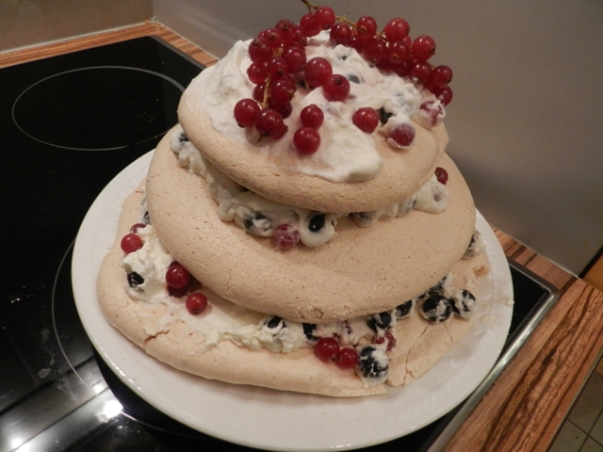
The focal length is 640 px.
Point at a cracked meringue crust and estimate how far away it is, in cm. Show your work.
Location: (308, 269)
Edge pixels: (158, 235), (452, 264)
Size in the image = sqrt((452 - 158)^2 + (264 - 235)^2) = 295 px
Actual size: about 15.8 cm
Depth = focal length * actual size / size in the image = 640 * 15.8 / 295 = 34.3 cm
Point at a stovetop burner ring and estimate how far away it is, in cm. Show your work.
Location: (98, 108)
Edge pixels: (13, 114), (179, 97)
Size in the image = sqrt((179 - 13)^2 + (114 - 97)^2) = 167 px
Actual size: about 14.3 cm
Depth = focal length * actual size / size in the image = 640 * 14.3 / 167 = 54.8 cm
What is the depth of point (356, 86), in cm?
34.2
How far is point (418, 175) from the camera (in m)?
0.34
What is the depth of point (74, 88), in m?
0.57
